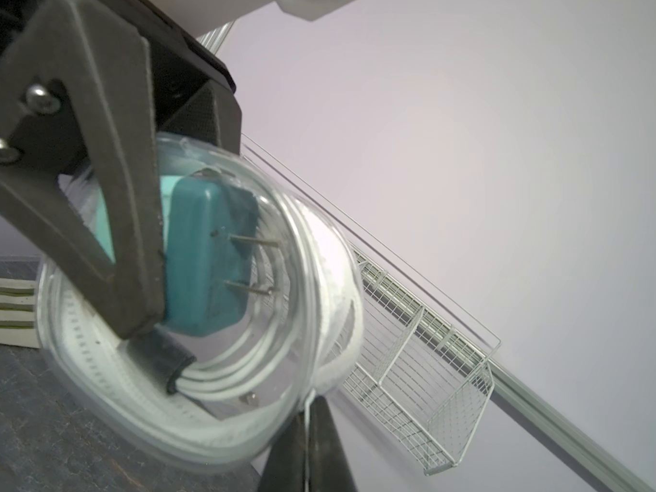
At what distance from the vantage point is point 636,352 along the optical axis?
17.68 inches

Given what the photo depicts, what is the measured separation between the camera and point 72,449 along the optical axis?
0.40 metres

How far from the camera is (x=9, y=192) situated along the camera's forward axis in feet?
0.23

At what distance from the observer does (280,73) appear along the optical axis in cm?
62.1

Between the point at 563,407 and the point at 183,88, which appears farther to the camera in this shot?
the point at 563,407

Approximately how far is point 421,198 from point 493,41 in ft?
0.82

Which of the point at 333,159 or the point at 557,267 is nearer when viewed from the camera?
the point at 557,267

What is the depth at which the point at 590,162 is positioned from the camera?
0.47m

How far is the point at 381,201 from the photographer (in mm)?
546

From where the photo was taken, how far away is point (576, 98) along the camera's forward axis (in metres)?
0.48

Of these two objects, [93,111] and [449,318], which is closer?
[93,111]

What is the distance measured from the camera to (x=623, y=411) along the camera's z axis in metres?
0.45

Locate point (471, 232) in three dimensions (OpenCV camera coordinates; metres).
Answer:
(0.213, -0.021, 0.506)

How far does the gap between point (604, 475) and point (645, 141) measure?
40.0 cm

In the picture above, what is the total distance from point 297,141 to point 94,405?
566 mm

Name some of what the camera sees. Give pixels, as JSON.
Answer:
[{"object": "teal charger", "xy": [207, 252]}, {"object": "coiled white cable", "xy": [233, 372]}]

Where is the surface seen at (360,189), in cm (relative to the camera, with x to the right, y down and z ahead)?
(5.4, -9.2, 55.8)

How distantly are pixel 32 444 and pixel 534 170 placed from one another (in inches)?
29.26
